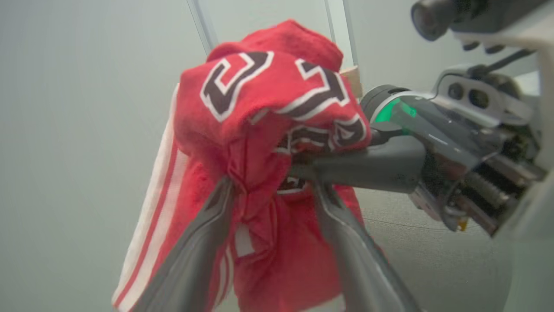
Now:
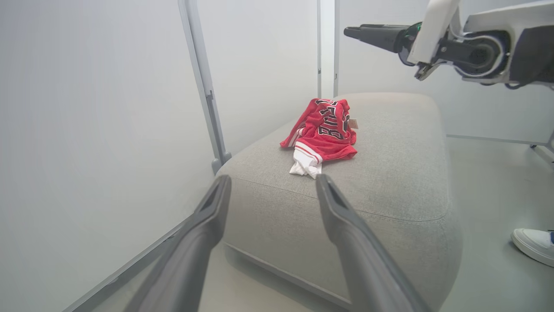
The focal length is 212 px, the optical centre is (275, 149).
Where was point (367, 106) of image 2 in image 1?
hidden
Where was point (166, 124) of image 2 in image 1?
hidden
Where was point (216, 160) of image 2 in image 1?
hidden
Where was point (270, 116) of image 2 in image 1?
hidden
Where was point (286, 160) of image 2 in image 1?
hidden
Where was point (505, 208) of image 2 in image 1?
out of view
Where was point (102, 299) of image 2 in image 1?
out of view
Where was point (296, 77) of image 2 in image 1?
hidden
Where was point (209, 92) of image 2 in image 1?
hidden
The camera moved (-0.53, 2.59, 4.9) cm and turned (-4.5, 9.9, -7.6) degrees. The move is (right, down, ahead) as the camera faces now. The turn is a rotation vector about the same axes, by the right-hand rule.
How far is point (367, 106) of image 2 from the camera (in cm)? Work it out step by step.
Match in image 1: hidden, so can't triangulate
Depth by eye ≈ 79.1 cm
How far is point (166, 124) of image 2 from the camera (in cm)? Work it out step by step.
Match in image 1: hidden, so can't triangulate
Depth by eye ≈ 65.1 cm
